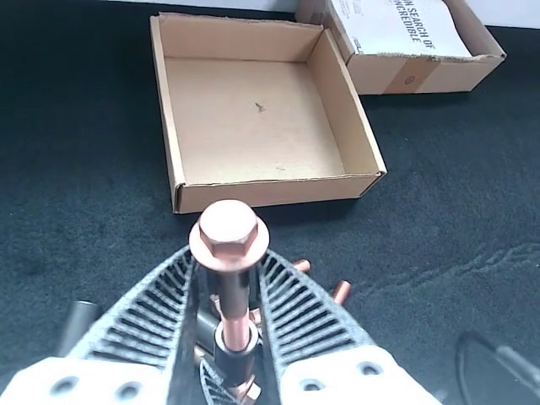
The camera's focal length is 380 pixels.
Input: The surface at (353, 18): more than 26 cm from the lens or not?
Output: Yes
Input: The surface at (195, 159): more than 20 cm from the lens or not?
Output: Yes
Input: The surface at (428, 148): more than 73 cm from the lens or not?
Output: No
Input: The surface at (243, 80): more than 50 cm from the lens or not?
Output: No
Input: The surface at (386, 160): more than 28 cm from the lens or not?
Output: Yes
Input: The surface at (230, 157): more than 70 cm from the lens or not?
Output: No
